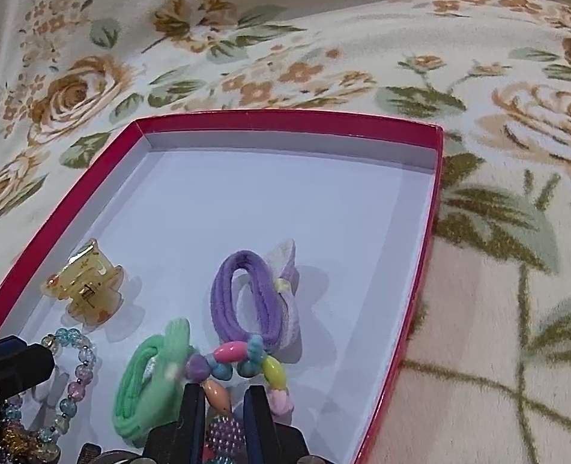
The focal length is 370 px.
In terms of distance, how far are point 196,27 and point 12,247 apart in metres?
0.325

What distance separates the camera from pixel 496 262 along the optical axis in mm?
150

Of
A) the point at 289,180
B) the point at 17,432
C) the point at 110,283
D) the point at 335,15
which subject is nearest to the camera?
the point at 17,432

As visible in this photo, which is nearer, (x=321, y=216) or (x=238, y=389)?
(x=238, y=389)

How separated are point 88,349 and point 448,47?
1.166 ft

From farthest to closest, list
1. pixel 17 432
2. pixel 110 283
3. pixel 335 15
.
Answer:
pixel 335 15 > pixel 110 283 > pixel 17 432

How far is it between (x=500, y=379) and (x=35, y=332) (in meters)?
0.240

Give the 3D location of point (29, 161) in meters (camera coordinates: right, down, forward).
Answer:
(-0.328, -0.109, 0.398)

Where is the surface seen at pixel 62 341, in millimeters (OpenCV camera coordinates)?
(-119, 56, 166)

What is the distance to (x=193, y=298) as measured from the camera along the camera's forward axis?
0.556ft

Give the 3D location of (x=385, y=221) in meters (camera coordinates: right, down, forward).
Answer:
(0.049, -0.006, 0.175)

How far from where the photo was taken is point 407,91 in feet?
0.808

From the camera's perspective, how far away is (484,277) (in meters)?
0.147

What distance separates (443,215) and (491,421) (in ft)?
0.333

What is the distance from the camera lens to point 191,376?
0.410 feet

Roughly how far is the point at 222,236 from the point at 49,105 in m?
0.420

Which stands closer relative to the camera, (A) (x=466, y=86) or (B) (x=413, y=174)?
(B) (x=413, y=174)

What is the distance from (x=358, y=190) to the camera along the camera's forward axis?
19.2 centimetres

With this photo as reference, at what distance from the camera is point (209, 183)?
224 millimetres

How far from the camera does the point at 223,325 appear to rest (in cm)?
14.0

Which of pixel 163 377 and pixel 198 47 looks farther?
pixel 198 47

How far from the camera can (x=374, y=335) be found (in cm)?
13.9

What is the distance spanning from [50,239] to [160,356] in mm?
131
